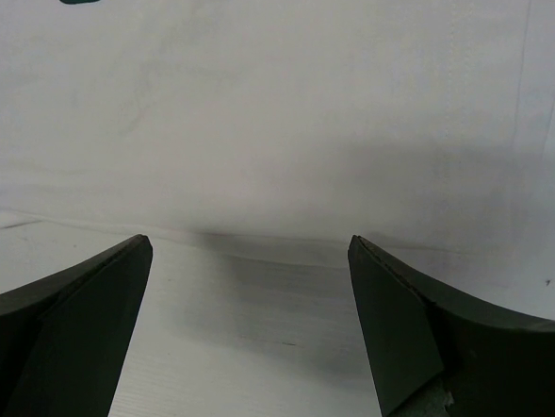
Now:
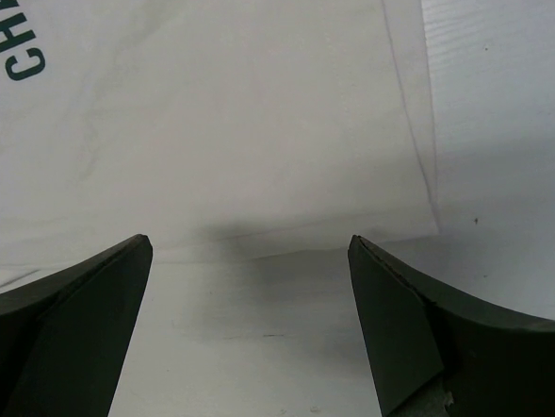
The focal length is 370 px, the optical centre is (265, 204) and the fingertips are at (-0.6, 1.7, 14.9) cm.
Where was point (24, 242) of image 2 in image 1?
[37, 189]
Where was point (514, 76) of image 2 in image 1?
out of view
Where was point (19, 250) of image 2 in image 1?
[30, 196]
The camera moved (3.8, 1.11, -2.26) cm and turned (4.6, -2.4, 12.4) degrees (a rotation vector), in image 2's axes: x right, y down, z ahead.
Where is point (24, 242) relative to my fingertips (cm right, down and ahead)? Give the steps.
Match in image 1: (37, 189)
Lens distortion: small
Without the rotation = (37, 189) rotated by (-4.6, 2.4, -12.4) degrees = (62, 265)
Disparity in x = 62 − 24 = 38 px
Pixels from centre = 62 − 265 = -203 px
Depth = (focal length × move right − pixels from centre × move ahead) ÷ disparity = (370 × 3.8 − (-203) × (-2.26)) ÷ 38 = (1406 − 458.78) ÷ 38 = 947.22 ÷ 38 = 24.9 cm
Right of the camera ≈ -16.4 cm
Down from the camera ≈ 2.6 cm
Offset = (right, down, depth) − fingertips = (-16.4, 2.6, 24.9) − (-0.6, 1.7, 14.9) = (-15.8, 0.9, 10.0) cm
Is that point where the fingertips would close? no
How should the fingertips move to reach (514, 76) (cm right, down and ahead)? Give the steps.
Match in image 1: out of view, so can't triangulate
Depth by eye ≈ 15.0 cm
Right of the camera ≈ 10.3 cm
Down from the camera ≈ -5.3 cm
Offset = (right, down, depth) − fingertips = (10.3, -5.3, 15.0) − (-0.6, 1.7, 14.9) = (10.9, -7.0, 0.1) cm
Is that point where the fingertips would close? no
